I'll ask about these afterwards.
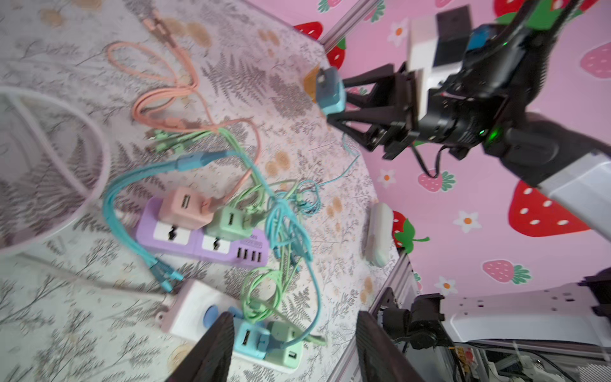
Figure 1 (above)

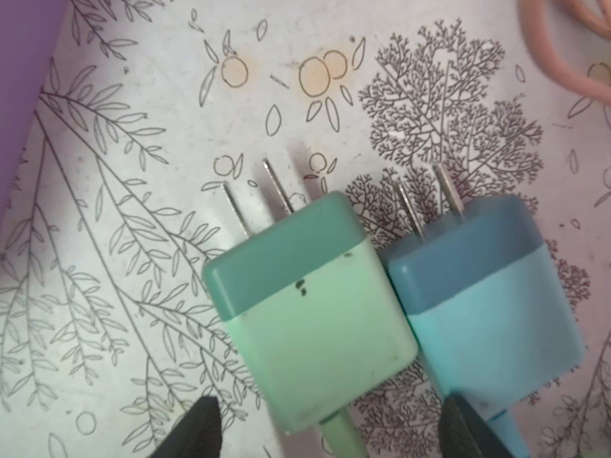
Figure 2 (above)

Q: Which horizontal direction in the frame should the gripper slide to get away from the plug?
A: left
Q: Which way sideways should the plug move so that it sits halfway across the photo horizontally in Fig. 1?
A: right
